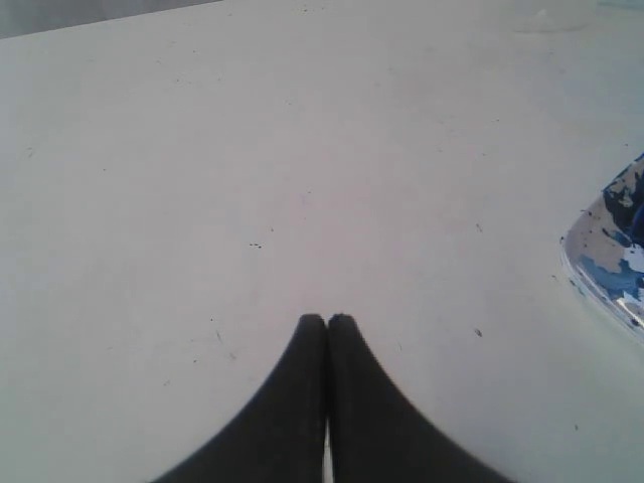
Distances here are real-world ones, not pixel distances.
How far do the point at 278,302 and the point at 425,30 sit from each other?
0.358 meters

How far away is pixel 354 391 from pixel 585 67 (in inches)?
17.17

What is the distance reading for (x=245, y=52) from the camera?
1.745 ft

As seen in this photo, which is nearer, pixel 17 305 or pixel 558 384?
pixel 558 384

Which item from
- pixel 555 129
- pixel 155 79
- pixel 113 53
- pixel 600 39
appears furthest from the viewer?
pixel 113 53

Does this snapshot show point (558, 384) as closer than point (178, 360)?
Yes

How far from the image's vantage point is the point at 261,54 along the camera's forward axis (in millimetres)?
523

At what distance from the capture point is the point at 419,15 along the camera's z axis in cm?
54.3

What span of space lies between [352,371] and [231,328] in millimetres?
200

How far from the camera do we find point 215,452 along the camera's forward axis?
65 mm

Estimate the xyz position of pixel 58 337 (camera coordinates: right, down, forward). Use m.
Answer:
(-0.150, 0.068, 0.287)

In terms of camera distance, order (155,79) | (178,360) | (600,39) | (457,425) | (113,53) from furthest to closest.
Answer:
1. (113,53)
2. (155,79)
3. (600,39)
4. (178,360)
5. (457,425)

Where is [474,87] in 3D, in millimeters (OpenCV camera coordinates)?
(132, -113, 426)

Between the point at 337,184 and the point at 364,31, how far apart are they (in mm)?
253

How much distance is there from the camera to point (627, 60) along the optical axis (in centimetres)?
42.3

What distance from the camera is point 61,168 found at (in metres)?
0.411

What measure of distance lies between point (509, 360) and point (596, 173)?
158mm

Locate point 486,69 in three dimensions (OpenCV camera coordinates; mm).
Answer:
(148, -133, 443)

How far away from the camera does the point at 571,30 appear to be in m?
0.475

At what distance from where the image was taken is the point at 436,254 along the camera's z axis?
0.299m

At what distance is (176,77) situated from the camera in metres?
0.506

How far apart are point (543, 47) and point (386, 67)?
5.63 inches

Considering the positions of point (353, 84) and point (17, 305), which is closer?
point (17, 305)
